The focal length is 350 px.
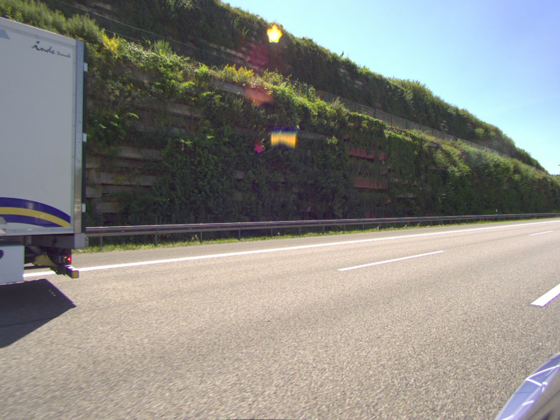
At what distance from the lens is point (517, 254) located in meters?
11.1

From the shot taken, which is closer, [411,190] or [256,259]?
[256,259]

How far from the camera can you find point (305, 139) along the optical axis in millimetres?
23324

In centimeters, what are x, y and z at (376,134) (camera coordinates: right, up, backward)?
(830, 626, -3036)

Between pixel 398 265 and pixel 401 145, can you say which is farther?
pixel 401 145

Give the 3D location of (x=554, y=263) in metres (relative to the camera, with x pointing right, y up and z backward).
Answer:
(7.15, -1.34, -9.56)

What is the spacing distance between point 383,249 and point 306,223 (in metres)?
6.45

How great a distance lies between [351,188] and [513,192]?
4018cm

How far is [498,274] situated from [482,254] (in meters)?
3.39

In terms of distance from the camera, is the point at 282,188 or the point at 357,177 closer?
the point at 282,188

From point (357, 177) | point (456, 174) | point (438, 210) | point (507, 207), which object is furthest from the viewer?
point (507, 207)

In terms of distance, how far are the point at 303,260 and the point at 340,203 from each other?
53.4ft

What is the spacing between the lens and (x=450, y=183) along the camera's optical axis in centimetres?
3803

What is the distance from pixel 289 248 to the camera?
1206 centimetres

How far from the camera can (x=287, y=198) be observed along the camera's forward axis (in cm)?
2162

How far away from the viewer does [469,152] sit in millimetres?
44580

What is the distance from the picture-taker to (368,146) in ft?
95.7

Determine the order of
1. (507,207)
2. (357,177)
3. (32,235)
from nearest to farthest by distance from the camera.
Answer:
(32,235)
(357,177)
(507,207)

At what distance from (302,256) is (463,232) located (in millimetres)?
13639

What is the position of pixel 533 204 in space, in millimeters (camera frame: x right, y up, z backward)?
(39536, 790, -56933)

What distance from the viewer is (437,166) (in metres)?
38.6

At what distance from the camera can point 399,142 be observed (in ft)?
108

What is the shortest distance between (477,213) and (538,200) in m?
33.9
